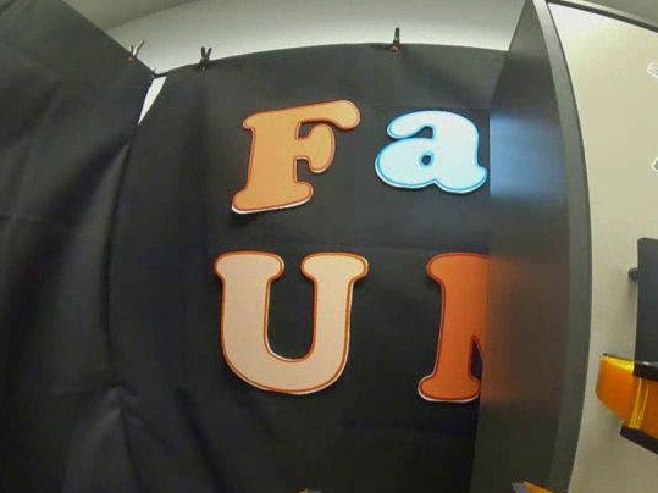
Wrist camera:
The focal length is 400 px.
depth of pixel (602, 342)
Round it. 21 centimeters.
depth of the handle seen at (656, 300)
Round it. 18 centimeters.
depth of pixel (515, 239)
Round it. 40 centimeters.
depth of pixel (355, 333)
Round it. 73 centimeters.
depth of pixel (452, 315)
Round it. 69 centimeters.
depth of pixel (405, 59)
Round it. 92 centimeters.
